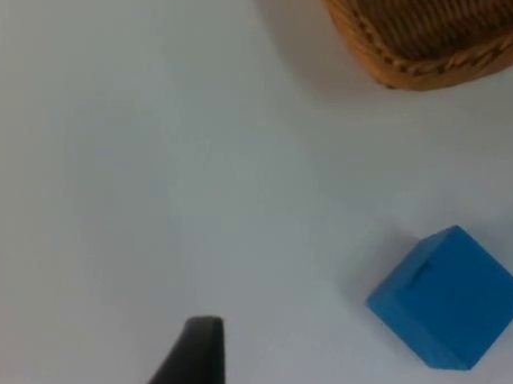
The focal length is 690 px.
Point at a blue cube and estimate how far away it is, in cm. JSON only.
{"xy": [449, 299], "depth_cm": 32.4}
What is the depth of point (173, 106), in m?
0.390
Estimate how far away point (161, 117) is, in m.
0.387
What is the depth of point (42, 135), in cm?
37.7
